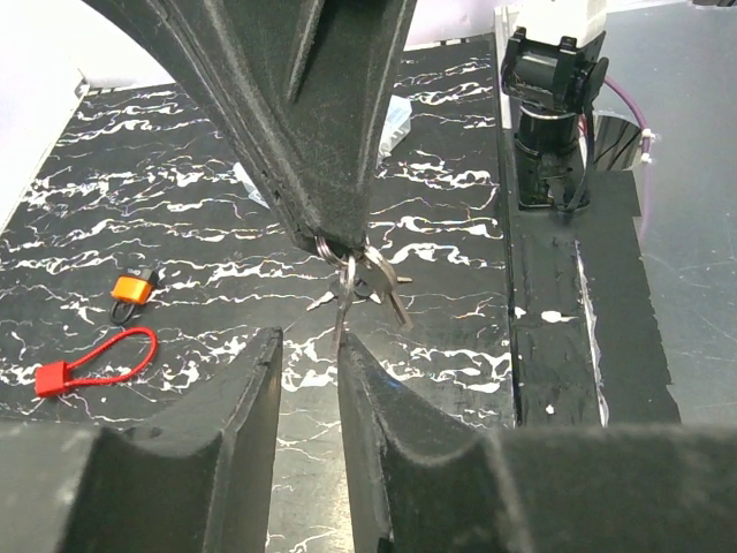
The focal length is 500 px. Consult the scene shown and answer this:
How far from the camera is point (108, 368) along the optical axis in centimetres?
52.3

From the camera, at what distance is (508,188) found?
0.579 meters

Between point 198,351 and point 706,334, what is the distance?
1.557 feet

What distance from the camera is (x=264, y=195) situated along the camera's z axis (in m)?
0.116

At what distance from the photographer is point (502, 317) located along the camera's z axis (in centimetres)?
48.9

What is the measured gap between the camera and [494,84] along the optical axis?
2.237 feet

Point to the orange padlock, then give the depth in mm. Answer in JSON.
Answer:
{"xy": [134, 288], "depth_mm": 558}

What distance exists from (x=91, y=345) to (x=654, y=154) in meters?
0.664

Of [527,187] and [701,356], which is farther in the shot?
[527,187]

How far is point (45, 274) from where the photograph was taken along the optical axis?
2.034 feet

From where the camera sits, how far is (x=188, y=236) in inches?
24.24

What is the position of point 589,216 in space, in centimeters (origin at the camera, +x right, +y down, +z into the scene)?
(22.6, -6.2, 54.0)

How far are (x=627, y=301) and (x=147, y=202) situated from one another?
1.927ft

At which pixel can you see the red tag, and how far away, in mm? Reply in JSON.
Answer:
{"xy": [52, 379], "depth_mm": 507}

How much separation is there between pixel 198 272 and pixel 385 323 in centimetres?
23.8

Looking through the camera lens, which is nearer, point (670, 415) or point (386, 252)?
point (670, 415)

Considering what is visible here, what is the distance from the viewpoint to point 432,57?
2.425 ft

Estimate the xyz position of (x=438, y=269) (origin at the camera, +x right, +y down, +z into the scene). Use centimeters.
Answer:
(7.1, -0.8, 53.1)

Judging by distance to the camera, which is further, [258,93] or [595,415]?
[595,415]

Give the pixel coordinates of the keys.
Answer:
(379, 283)
